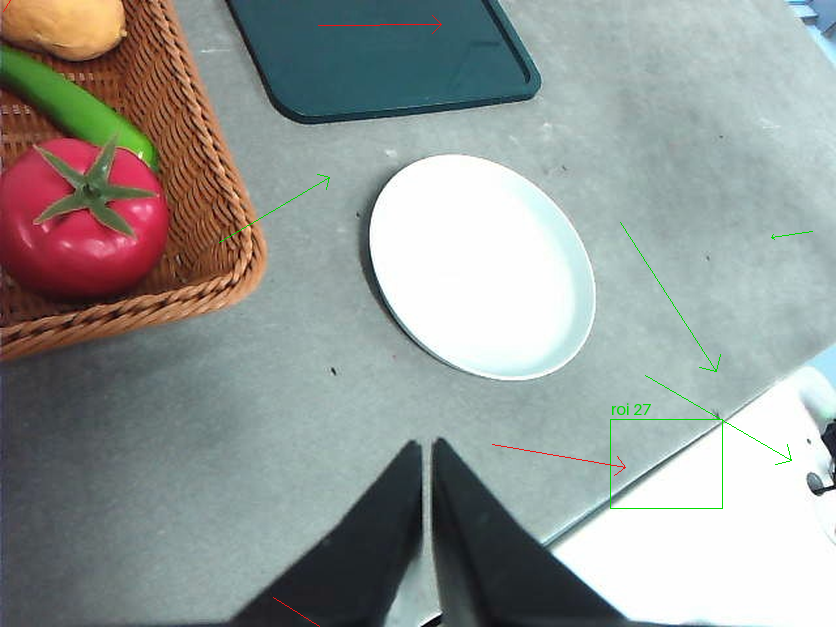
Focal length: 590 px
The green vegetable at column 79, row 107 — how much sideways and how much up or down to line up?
left by 0.196 m, then up by 0.063 m
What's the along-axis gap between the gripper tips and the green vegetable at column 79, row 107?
0.247 m
